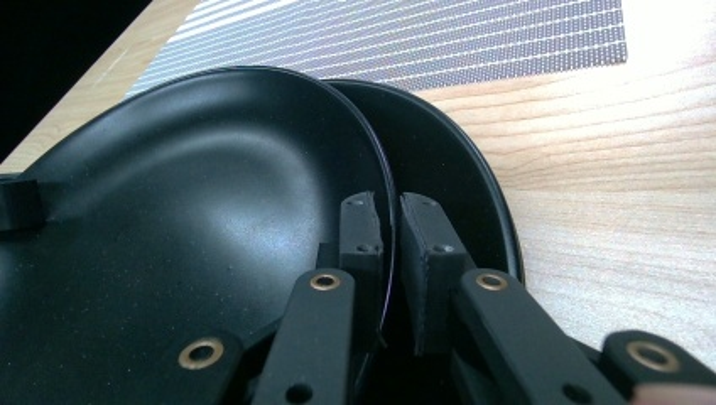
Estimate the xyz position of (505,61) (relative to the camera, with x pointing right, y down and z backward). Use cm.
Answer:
(7.7, -7.3, -18.9)

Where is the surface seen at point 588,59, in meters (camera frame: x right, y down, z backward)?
(0.106, -0.065, -0.167)

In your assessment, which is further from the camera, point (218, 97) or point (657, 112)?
point (218, 97)

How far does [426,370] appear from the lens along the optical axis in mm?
84

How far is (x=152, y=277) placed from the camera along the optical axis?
0.168 meters

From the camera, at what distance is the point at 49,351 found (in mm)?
155

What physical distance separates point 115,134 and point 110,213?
4.4cm

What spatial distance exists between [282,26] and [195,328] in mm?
282

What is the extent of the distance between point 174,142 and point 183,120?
0.013 m

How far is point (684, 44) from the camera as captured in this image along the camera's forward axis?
5.95 inches

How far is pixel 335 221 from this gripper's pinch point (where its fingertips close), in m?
0.034

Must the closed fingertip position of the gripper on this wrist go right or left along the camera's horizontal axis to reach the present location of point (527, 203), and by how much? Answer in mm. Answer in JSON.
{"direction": "right", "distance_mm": 57}

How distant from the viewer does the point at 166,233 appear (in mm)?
179

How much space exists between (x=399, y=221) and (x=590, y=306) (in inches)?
2.72

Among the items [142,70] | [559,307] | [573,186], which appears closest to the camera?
[559,307]

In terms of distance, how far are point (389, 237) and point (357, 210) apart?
12 millimetres

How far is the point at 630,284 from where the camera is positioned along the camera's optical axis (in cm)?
11.3

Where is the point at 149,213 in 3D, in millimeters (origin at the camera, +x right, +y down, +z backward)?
(-107, 6, -188)

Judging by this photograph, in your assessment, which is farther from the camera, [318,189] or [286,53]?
[286,53]

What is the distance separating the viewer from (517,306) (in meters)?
0.063

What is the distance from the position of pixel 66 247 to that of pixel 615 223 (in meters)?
0.241

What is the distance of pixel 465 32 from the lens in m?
0.216

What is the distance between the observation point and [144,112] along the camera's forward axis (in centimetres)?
19.9

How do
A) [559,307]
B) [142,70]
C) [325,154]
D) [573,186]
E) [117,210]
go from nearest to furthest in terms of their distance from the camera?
[559,307] → [573,186] → [325,154] → [117,210] → [142,70]

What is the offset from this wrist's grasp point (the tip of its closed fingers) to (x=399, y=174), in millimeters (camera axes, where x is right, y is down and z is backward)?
(6, -16, -17)

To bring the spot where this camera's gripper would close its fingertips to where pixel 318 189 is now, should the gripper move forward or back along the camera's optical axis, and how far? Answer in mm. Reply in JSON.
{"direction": "forward", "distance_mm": 46}
